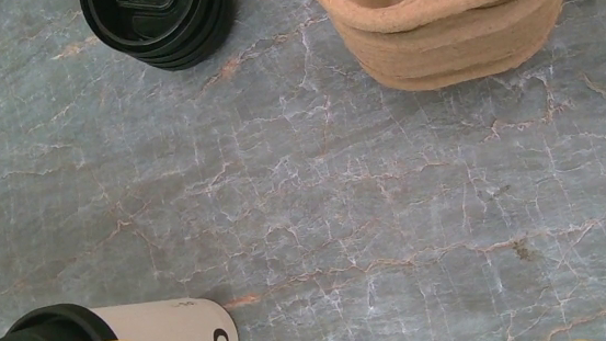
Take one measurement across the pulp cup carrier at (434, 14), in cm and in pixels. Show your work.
Real size ≈ 9.9 cm
Edges: (328, 14), (558, 14)
Apparent size = 558 − 328 = 230 px
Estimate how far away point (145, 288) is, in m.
0.33
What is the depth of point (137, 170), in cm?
33.7
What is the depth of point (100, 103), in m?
0.35
